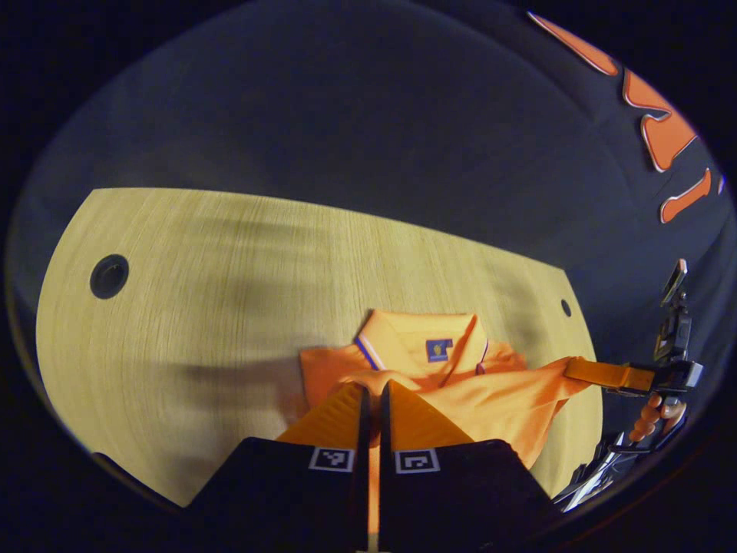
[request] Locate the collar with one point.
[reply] (x=422, y=342)
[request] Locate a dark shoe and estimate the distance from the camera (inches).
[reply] No dark shoe in view, so I can't say.
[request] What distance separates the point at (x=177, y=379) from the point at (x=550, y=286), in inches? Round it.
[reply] Approximately 29 inches.
